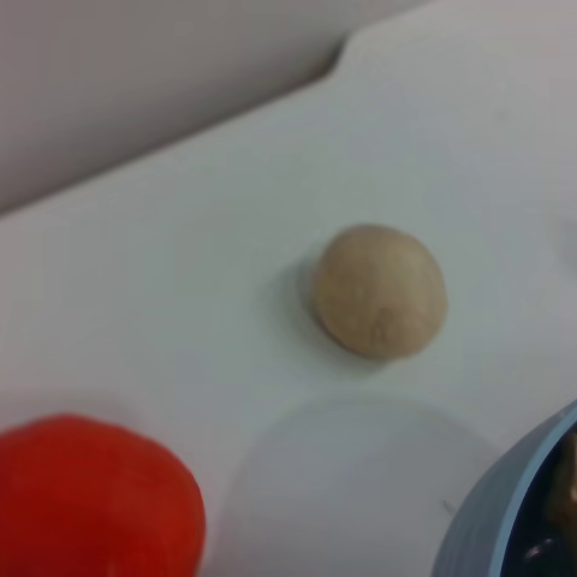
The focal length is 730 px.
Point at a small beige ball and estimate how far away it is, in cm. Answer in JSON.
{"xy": [380, 301], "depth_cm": 31.2}
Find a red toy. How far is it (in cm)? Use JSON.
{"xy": [65, 495], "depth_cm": 22.0}
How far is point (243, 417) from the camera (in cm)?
31.2
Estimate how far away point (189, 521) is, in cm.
23.8
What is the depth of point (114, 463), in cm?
23.0
